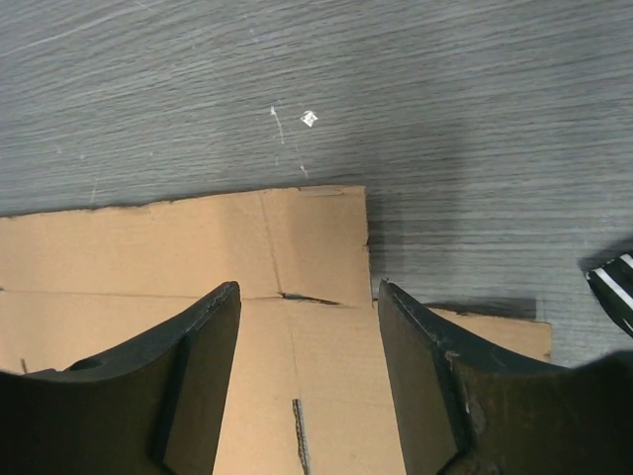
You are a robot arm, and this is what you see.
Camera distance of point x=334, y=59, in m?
0.174
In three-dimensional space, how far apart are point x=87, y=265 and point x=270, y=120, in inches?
6.8
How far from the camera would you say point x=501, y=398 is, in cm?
5.3
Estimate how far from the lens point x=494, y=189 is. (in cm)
16.1
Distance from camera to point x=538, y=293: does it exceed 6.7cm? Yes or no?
Yes
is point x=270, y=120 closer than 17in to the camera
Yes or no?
Yes
